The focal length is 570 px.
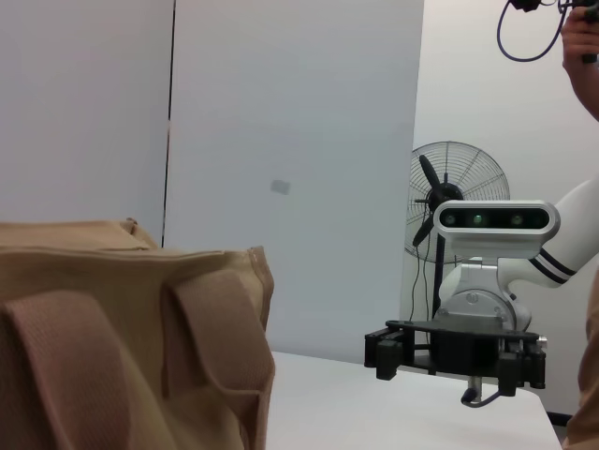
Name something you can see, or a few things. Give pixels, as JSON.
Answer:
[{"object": "pedestal fan", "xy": [440, 195]}]

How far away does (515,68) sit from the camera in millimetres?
2757

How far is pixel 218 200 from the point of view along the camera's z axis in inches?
37.13

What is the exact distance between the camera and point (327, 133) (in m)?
0.891

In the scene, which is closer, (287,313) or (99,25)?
(99,25)

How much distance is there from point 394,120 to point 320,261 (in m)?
0.244

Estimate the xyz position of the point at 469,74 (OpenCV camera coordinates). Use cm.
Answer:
(85.9, -74.6, 280.4)

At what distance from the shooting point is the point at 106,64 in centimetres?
78.5

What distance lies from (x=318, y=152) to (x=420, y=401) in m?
0.399

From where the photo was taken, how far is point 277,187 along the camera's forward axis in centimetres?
91.6

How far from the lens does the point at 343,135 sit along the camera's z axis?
34.79 inches

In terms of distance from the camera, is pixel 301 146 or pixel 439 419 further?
pixel 301 146

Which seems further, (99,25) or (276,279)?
(276,279)

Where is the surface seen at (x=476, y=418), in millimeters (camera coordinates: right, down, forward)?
(214, 223, 673)

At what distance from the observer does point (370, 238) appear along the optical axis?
877 millimetres

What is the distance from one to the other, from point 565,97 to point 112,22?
2.487 m

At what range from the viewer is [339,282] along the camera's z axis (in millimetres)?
893

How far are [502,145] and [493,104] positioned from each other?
204 mm
